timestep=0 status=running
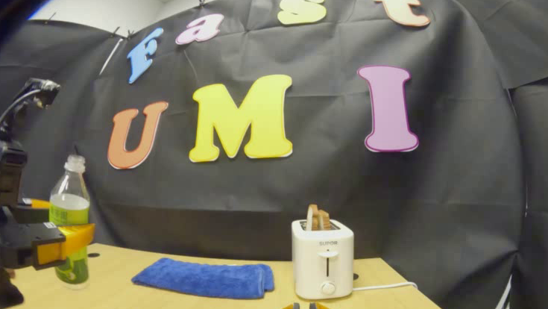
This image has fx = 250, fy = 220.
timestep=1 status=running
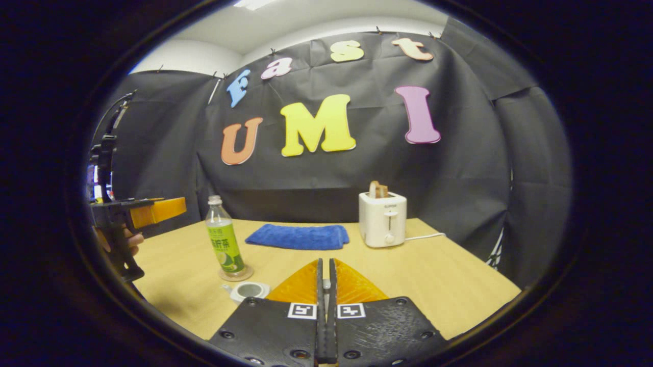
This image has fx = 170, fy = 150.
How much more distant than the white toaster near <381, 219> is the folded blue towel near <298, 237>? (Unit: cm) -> 12.3 cm
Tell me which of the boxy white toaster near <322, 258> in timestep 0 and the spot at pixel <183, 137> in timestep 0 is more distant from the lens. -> The spot at pixel <183, 137> in timestep 0
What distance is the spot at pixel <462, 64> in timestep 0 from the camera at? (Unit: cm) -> 61.9 cm
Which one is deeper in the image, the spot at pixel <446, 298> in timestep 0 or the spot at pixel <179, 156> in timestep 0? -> The spot at pixel <179, 156> in timestep 0
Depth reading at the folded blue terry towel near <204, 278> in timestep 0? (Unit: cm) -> 54.2 cm
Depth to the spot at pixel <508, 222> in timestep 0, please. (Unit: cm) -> 47.2 cm
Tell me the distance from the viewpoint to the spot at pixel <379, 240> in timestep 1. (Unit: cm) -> 48.3 cm
